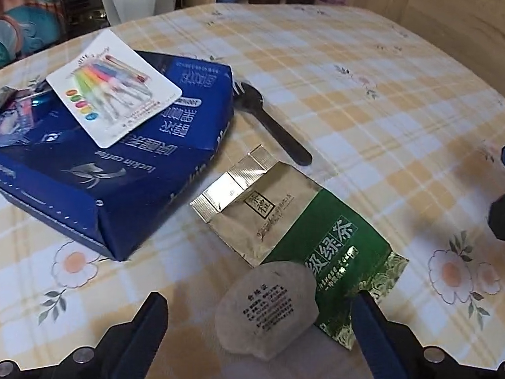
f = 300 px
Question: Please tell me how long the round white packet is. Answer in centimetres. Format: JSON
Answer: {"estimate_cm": 5.4}

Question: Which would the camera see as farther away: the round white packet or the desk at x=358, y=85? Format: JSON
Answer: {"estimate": "desk"}

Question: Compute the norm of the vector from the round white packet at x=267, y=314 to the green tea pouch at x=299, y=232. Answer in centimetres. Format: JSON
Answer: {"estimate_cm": 4.4}

